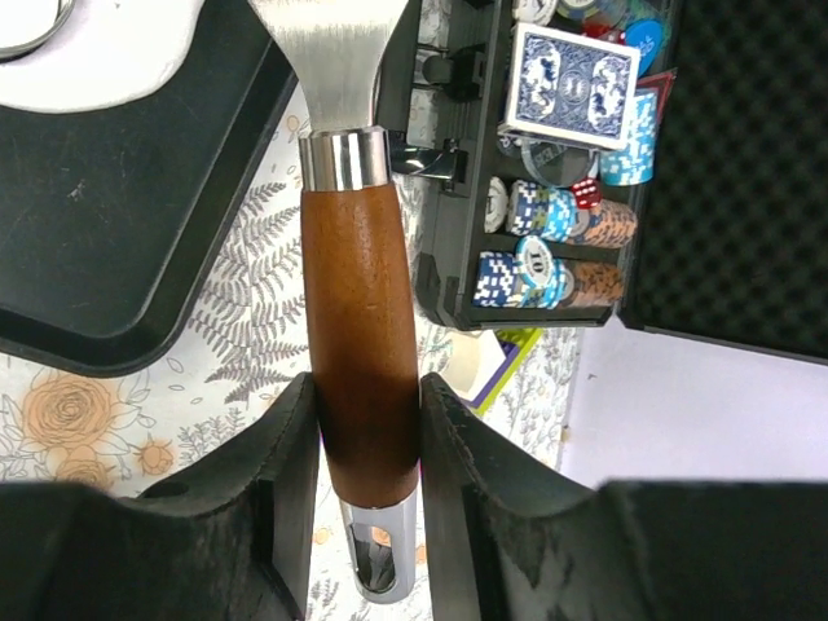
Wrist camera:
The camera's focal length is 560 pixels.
Tell me whether the jaws would still fall short of the black tray @ column 22, row 227 once pushed 59 millimeters along their axis. Answer yes or no. yes
How big is the sideways gap from the hand to the dough @ column 110, row 58, and which way (mm)? 120 millimeters to the left, more or less.
Give the horizontal offset in the image from the fingertips to the black tray @ column 22, row 227. Measure in mm. From here, 162 millimeters to the left.
Let me know the depth of the dough @ column 110, row 58. Measure in mm. About 256 millimeters.
